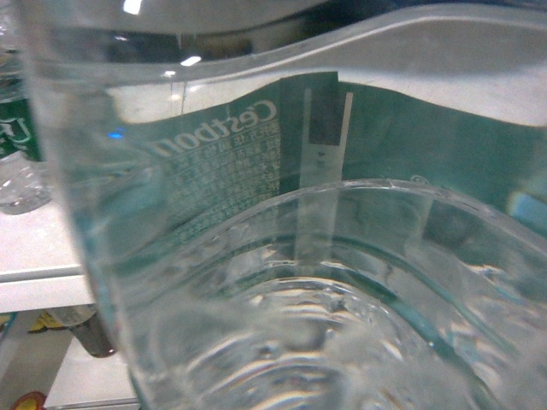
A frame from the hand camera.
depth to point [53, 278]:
11.1 inches
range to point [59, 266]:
11.4 inches
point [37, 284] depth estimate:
11.1 inches
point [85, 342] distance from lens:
19.7 inches
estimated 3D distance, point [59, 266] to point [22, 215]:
4.2 inches
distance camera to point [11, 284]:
11.1 inches
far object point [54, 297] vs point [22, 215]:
point [22, 215]
